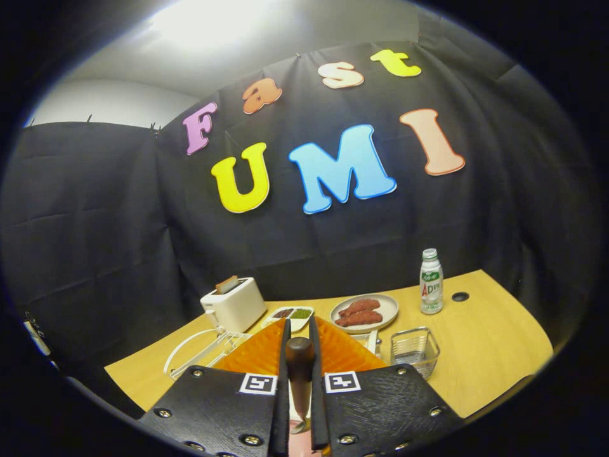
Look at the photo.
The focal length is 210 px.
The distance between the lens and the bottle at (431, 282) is 42.0 cm.
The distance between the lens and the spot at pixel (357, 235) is 73.4 cm.
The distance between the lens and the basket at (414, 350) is 28.2 cm.
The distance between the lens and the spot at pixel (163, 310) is 81.0 cm.
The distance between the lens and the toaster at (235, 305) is 57.4 cm.
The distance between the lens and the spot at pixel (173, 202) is 98.8 cm.
